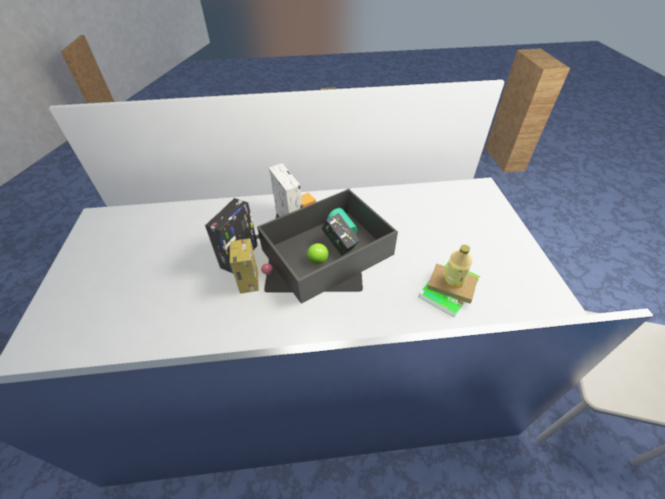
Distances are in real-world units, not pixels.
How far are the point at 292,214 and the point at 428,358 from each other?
0.69m

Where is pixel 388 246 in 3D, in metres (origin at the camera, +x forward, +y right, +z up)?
(1.288, 0.199, 0.010)

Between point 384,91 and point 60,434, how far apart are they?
164.0 cm

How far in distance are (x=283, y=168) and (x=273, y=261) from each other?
14.11 inches

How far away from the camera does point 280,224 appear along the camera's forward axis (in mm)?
1338

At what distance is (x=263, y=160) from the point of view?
1.67 m

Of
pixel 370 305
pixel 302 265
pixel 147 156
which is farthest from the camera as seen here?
pixel 147 156

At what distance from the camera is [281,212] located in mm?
1452

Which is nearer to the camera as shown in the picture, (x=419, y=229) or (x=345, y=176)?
(x=419, y=229)

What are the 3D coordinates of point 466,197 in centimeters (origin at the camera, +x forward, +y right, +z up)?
(158.0, 58.4, 22.6)

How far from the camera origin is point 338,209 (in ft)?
4.63

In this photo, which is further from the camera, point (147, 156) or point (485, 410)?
point (147, 156)

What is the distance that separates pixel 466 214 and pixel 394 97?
22.69 inches

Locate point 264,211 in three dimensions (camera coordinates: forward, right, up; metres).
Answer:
(1.530, -0.285, 0.159)

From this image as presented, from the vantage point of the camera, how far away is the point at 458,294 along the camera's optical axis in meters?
1.16

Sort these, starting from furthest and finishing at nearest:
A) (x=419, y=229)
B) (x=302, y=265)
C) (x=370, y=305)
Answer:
1. (x=419, y=229)
2. (x=302, y=265)
3. (x=370, y=305)

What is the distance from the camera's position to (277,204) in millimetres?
1463

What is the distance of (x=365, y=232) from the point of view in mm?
1431

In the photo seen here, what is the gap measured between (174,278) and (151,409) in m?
0.44

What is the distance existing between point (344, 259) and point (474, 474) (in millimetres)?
1137

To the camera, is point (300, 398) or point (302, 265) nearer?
point (300, 398)

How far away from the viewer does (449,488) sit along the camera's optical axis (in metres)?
1.51

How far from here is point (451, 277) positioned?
1.15 meters
